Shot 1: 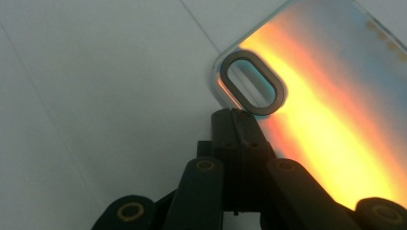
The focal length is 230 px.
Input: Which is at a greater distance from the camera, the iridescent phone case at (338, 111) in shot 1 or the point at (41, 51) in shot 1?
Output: point at (41, 51) in shot 1
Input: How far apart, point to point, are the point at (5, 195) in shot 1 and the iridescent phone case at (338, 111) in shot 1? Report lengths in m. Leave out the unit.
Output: 0.168
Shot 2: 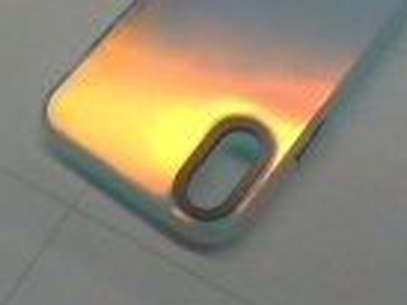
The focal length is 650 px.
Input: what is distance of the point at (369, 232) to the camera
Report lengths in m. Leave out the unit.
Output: 0.178
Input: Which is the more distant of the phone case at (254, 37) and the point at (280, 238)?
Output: phone case at (254, 37)
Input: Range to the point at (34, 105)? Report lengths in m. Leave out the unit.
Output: 0.214
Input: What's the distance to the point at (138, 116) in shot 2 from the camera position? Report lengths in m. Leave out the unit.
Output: 0.202
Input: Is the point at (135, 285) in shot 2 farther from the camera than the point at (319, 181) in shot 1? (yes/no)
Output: Yes.
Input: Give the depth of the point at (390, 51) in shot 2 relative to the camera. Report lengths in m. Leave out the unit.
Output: 0.203
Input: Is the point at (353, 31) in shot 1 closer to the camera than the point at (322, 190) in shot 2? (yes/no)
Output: Yes.
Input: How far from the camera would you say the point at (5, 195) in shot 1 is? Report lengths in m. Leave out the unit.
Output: 0.119
